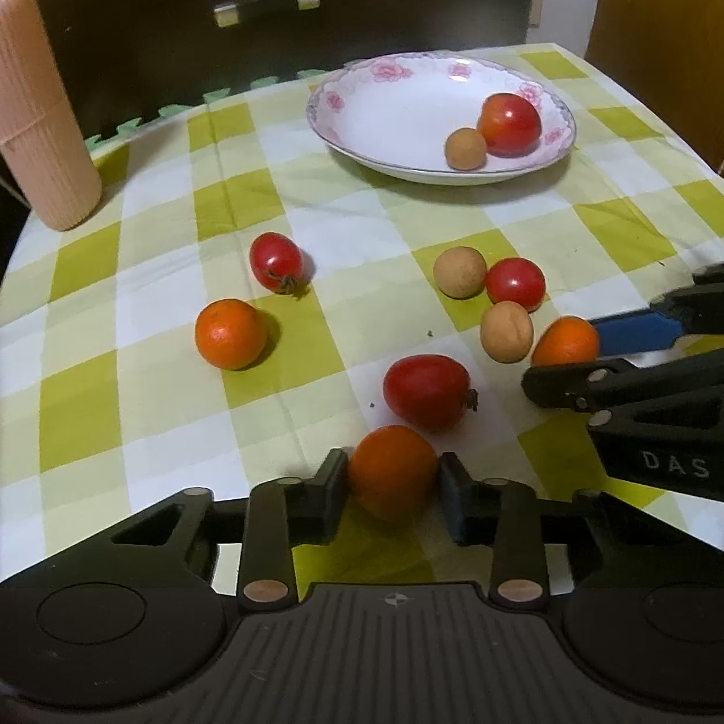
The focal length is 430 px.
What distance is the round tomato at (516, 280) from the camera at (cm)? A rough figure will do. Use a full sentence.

The camera is separated from the round tomato at (516, 280) by 19 cm.

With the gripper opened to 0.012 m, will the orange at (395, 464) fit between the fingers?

no

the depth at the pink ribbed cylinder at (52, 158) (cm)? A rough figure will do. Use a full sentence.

The z-distance from the camera to the pink ribbed cylinder at (52, 158) is 19 cm.

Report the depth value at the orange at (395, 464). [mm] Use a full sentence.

The orange at (395, 464) sits 138 mm from the camera.

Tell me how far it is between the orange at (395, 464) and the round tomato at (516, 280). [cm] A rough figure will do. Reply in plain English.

Straight-line distance, the orange at (395, 464) to the round tomato at (516, 280): 11 cm.

